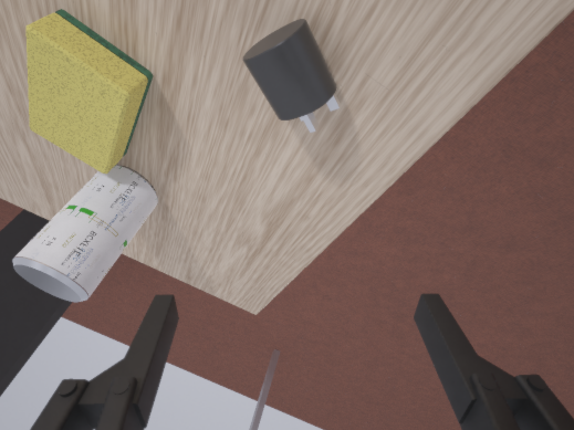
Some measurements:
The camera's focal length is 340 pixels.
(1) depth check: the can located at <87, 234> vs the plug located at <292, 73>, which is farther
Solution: The can.
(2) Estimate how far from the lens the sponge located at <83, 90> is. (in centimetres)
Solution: 22.8 cm.
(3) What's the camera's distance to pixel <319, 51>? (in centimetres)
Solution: 17.9 cm.
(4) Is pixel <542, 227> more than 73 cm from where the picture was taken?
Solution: Yes.
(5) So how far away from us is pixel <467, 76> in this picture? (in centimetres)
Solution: 18.3 cm.
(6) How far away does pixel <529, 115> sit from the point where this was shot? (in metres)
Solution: 0.783 m.
